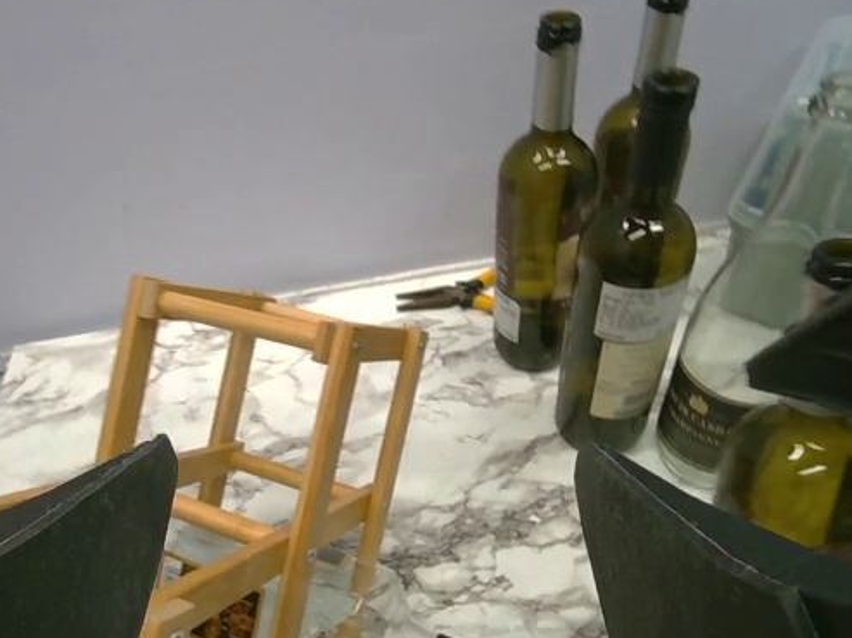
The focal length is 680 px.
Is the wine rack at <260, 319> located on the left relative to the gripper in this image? Yes
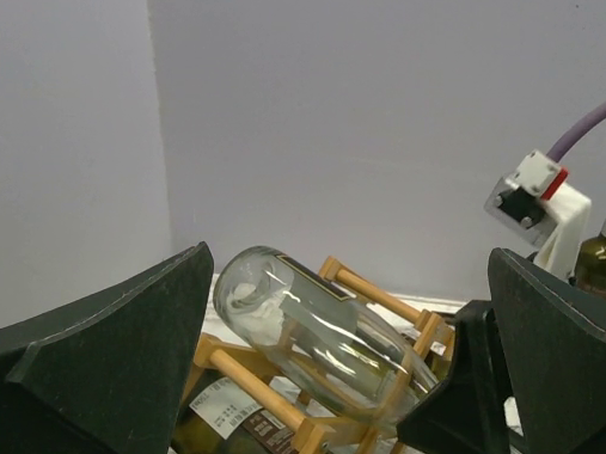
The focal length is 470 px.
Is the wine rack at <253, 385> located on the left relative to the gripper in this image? Yes
